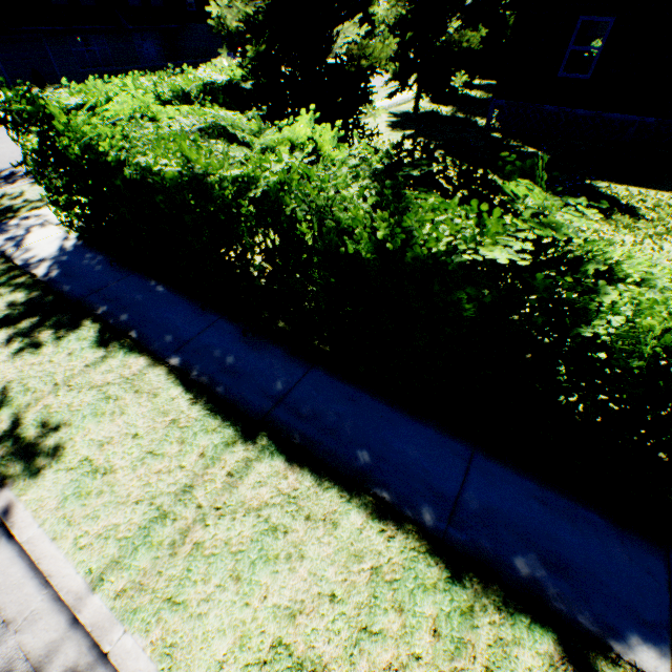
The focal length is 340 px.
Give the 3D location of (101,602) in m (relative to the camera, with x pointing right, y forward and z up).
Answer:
(-1.91, 2.74, -2.17)

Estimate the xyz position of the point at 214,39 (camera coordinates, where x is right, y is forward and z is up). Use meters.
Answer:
(-10.33, 28.61, 25.26)

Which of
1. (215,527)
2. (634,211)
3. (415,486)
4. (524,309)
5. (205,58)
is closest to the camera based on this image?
(215,527)

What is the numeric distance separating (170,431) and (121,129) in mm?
4135

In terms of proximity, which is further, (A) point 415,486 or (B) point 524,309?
(B) point 524,309

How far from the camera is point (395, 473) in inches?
140

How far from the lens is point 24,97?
16.6 ft

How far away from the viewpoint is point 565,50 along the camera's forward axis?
11.8 meters

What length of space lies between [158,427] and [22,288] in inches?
166

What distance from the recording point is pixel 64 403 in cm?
409

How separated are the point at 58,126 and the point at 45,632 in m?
6.22

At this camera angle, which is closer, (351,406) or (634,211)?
(351,406)

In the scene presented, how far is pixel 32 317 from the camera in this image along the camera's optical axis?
5191mm

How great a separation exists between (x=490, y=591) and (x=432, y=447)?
132 cm

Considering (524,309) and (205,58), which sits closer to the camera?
(524,309)

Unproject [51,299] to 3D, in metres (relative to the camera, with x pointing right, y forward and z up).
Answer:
(-4.66, 5.51, 0.59)

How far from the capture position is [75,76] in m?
25.8

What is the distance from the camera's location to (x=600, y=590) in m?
2.85

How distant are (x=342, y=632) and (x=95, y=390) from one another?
3853 millimetres

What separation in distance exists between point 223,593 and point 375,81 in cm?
2893

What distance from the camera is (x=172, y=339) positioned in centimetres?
491

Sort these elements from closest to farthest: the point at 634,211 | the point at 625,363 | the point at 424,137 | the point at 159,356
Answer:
the point at 625,363 → the point at 159,356 → the point at 634,211 → the point at 424,137

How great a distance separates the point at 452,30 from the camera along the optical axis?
15.5 metres
